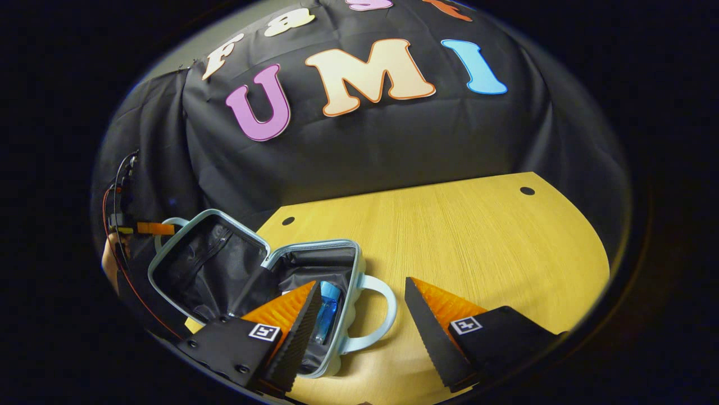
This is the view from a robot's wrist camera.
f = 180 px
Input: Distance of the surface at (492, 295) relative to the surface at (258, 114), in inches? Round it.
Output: 35 in
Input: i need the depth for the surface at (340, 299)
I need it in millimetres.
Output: 291 mm
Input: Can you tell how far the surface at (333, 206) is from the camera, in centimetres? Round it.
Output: 67 cm
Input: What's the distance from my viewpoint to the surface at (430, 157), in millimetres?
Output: 561 mm
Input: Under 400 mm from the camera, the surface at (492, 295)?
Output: Yes
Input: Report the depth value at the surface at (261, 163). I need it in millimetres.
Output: 638 mm
